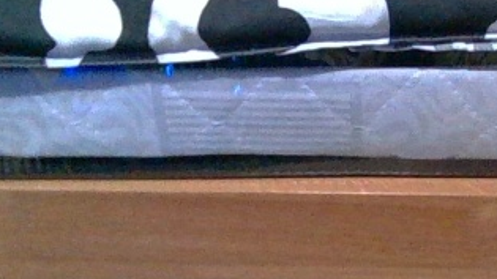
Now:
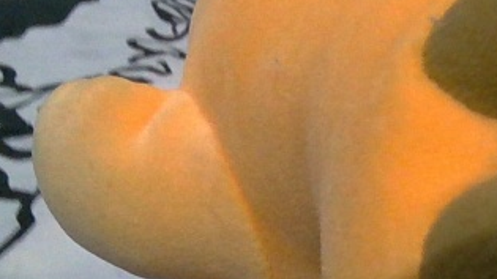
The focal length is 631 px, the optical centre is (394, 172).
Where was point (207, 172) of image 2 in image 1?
out of view
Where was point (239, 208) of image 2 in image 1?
out of view
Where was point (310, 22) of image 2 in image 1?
out of view
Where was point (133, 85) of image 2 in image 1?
out of view
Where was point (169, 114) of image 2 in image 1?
out of view
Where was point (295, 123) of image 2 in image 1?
out of view
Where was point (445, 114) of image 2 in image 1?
out of view
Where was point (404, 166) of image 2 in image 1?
out of view
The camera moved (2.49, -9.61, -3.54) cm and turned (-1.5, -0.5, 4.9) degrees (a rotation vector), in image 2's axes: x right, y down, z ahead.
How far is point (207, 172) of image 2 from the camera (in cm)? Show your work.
Same point in image 1: out of view, so can't triangulate
Estimated depth ≈ 11.4 cm
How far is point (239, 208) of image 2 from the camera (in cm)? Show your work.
Same point in image 1: out of view, so can't triangulate
Estimated depth ≈ 11.3 cm
